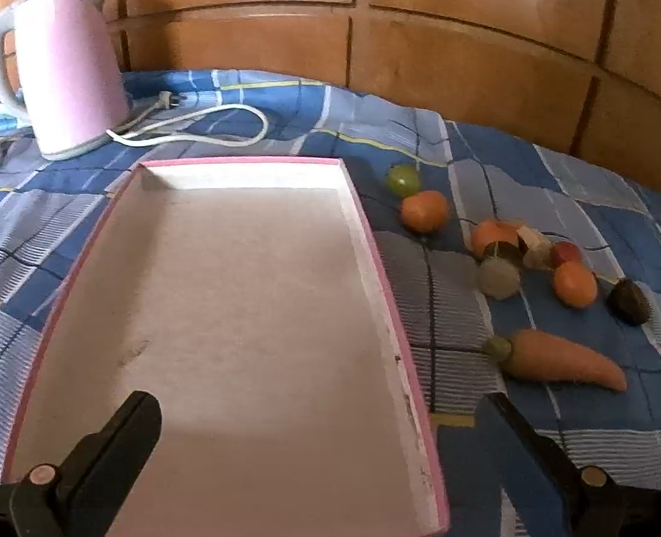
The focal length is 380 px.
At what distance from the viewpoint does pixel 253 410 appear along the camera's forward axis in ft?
0.569

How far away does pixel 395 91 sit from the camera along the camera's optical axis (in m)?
0.519

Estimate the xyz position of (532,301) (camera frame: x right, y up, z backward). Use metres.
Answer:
(0.153, -0.024, -0.256)

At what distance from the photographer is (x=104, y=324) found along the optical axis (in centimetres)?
19.9

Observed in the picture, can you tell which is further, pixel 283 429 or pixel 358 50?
pixel 358 50

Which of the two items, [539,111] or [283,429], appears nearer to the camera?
[283,429]

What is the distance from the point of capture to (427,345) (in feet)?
0.706

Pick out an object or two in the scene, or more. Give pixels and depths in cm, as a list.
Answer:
- kettle (66, 64): 32.7 cm
- empty tray (377, 275): 22.5 cm

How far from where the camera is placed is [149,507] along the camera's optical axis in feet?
0.418

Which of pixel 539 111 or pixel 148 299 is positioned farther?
pixel 539 111

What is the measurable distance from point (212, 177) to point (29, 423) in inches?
9.90

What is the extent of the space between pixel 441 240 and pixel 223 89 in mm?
417

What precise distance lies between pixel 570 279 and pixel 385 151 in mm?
242

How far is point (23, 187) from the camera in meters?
0.339

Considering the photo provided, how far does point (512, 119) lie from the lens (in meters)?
0.515

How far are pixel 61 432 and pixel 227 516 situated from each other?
98mm

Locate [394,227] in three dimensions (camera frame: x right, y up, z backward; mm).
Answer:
(52, 33, -306)

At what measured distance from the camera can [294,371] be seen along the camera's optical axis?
193 mm
